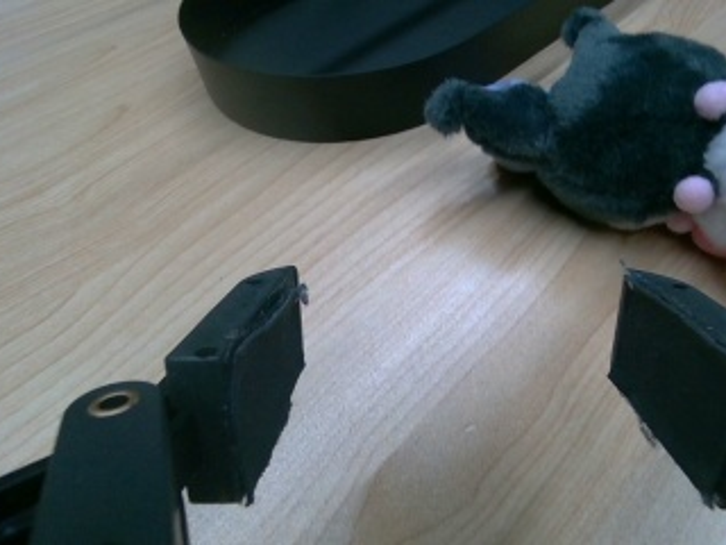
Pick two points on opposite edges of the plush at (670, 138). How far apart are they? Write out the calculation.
Physical size ≈ 5.8 cm
Opposite edges: (627, 228), (714, 50)
Size in pixels = sqrt((714 - 627)^2 + (228 - 50)^2) = 198 px
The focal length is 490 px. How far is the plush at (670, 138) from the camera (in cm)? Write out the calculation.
Distance = focal length * physical size / size in pixels = 490 * 5.8 / 198 = 14.4 cm
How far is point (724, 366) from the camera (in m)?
0.067
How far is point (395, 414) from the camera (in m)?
0.137
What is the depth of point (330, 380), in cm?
14.4
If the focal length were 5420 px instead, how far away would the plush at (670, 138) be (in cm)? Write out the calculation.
Distance = focal length * physical size / size in pixels = 5420 * 5.8 / 198 = 158.8 cm
